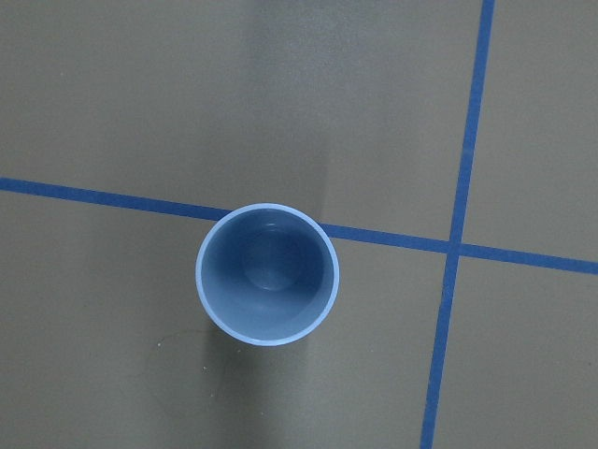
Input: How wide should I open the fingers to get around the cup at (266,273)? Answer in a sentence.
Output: The breadth of the cup at (266,273) is about 0.080 meters.
